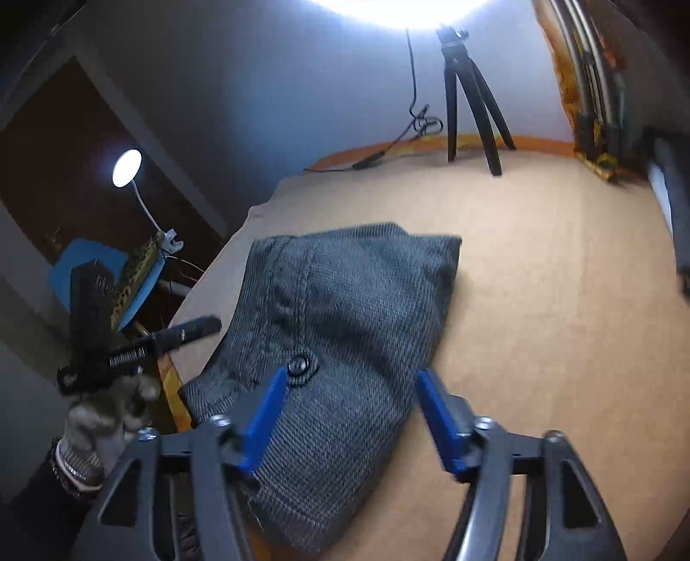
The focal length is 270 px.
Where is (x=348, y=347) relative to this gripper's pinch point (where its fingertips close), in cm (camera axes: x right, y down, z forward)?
(-0.1, -0.2, 6.0)

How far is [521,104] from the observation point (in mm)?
258

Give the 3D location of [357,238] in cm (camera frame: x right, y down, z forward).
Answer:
(0.9, -5.8, 25.3)

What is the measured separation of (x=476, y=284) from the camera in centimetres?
20.6

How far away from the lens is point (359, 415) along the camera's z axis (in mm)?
156

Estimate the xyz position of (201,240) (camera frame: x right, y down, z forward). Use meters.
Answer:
(-0.951, -0.379, 1.506)

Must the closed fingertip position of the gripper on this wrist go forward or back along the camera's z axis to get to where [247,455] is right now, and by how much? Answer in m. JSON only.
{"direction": "back", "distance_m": 0.064}

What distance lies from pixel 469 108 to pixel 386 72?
0.537 ft

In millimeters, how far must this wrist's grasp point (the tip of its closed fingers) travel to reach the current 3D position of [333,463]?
65

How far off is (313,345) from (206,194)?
158.8 centimetres

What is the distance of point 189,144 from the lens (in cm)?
97.0

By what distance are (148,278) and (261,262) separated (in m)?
0.671

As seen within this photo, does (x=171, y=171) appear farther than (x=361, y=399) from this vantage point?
Yes

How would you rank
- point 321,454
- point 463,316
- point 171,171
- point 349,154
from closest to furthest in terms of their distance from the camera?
point 321,454, point 463,316, point 349,154, point 171,171

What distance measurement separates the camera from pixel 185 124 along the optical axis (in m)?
0.835

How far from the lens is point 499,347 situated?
0.166 meters

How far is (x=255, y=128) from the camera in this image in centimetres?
67.9

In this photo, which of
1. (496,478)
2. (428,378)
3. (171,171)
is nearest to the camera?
(496,478)

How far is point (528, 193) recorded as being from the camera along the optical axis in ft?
0.766

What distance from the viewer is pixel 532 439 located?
64 mm

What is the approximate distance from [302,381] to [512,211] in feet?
0.858

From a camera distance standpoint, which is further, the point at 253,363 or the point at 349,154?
the point at 349,154

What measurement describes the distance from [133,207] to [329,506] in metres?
1.479

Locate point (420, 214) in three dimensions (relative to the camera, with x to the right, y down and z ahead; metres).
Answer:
(0.085, -0.099, 0.295)

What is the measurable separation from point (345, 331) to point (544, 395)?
0.150 metres

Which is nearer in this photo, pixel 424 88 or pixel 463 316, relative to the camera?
pixel 463 316

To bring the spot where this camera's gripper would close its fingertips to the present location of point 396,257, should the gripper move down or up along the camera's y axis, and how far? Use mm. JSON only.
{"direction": "up", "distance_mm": 70}
